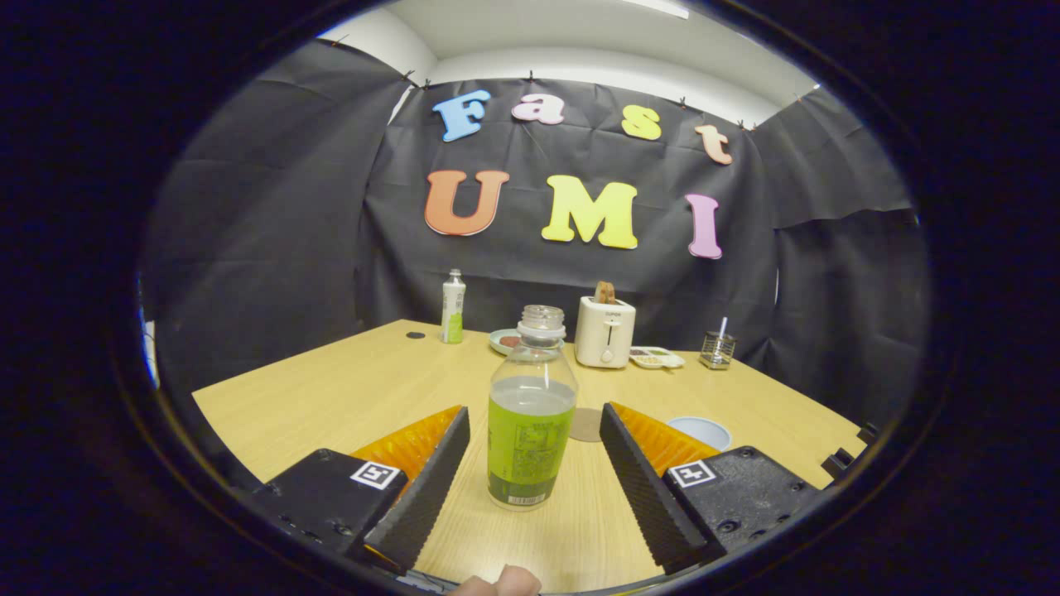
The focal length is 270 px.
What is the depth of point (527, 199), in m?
0.91
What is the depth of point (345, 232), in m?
0.77
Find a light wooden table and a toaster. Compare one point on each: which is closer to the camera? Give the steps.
Light wooden table: pixel (348, 389), depth ~ 32.3 cm
Toaster: pixel (605, 332), depth ~ 59.6 cm
Compare the depths: 32.3 < 59.6
Closer: light wooden table
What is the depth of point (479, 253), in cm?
91.5
